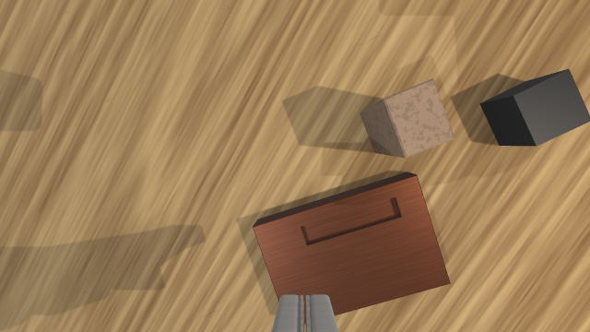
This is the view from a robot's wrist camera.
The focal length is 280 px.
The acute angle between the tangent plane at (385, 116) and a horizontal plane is 89 degrees.
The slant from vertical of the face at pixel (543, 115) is 90 degrees.
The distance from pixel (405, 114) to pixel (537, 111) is 9.2 centimeters.
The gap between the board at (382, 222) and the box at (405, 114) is 2.0 centimeters.
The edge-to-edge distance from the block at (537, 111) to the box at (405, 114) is 5.4 centimeters.
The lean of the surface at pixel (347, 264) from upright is 90 degrees.
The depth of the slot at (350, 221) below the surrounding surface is 0.5 centimeters.
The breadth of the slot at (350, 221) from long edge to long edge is 1.4 centimeters.
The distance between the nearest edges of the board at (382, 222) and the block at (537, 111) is 6.3 centimeters.
